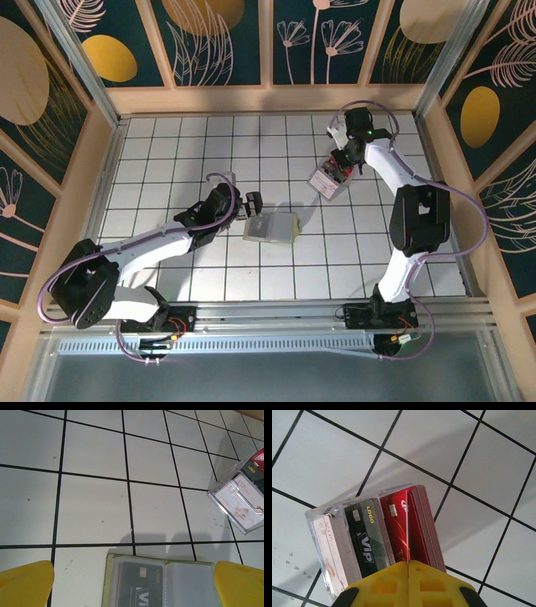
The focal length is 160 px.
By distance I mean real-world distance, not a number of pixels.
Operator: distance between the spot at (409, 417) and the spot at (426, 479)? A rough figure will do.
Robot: 3 inches
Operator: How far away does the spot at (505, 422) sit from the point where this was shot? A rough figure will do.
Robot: 9 inches
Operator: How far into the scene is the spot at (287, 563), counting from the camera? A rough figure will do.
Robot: 7 inches
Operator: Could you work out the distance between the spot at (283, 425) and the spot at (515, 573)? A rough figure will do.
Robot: 14 inches
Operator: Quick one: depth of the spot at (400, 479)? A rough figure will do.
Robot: 8 inches
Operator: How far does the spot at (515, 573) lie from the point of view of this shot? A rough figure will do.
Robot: 9 inches
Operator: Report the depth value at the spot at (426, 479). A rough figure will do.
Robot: 8 inches
